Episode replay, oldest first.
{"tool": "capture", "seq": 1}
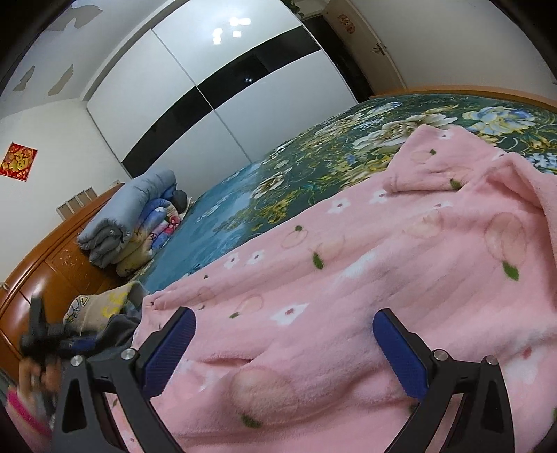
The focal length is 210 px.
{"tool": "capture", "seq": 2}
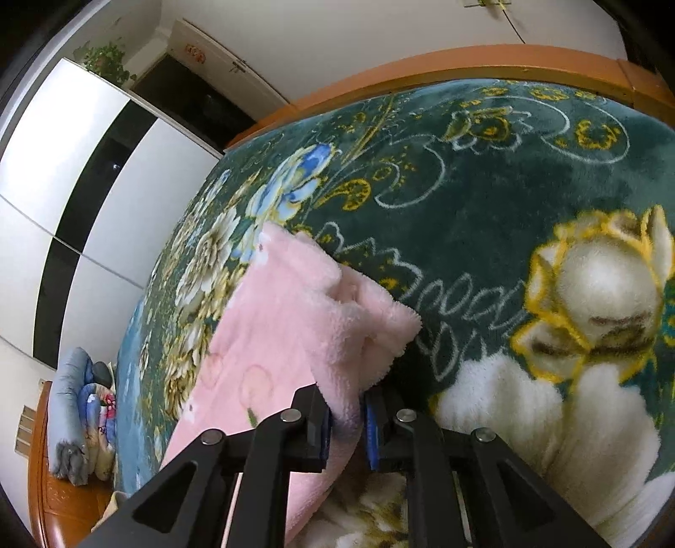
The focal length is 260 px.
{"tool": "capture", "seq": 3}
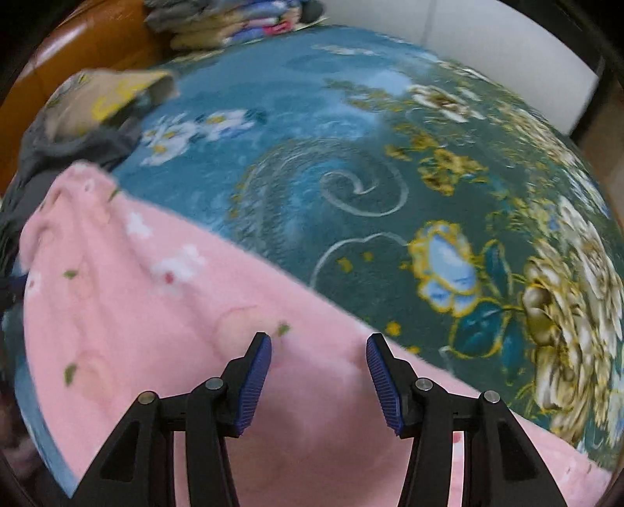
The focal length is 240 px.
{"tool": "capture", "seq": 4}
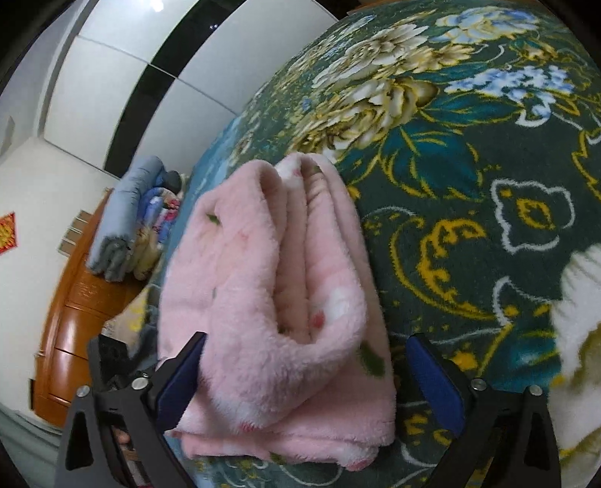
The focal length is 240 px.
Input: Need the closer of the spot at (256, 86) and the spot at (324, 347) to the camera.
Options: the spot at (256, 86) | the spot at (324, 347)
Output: the spot at (324, 347)
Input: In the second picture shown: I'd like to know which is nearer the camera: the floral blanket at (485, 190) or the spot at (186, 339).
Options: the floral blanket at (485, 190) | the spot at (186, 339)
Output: the floral blanket at (485, 190)
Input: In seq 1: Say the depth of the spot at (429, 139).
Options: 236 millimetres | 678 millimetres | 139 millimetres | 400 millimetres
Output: 236 millimetres
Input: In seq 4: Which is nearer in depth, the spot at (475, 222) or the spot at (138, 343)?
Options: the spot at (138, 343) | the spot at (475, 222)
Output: the spot at (475, 222)
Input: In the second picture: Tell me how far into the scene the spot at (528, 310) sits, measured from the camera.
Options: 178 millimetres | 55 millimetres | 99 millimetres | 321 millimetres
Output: 99 millimetres
